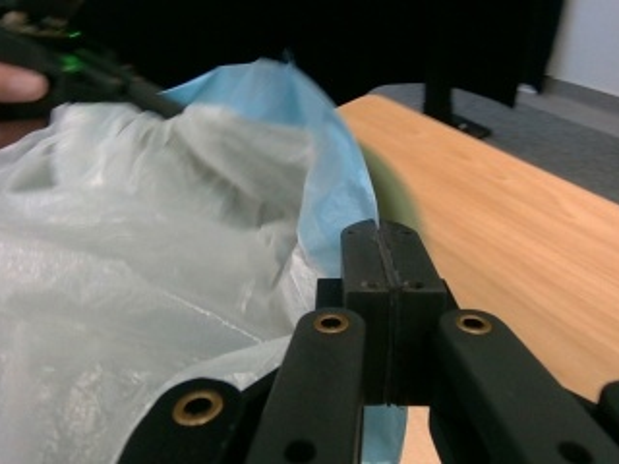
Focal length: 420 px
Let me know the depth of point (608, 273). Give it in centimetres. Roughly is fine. 34 centimeters
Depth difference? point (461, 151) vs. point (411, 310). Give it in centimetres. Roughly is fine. 43 centimeters
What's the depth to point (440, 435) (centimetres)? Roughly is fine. 7 centimeters
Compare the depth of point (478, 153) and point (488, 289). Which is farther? Point (478, 153)
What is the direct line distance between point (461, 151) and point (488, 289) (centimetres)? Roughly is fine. 22 centimeters
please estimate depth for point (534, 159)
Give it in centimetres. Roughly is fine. 142 centimeters
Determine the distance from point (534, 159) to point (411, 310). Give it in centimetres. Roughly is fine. 158 centimeters
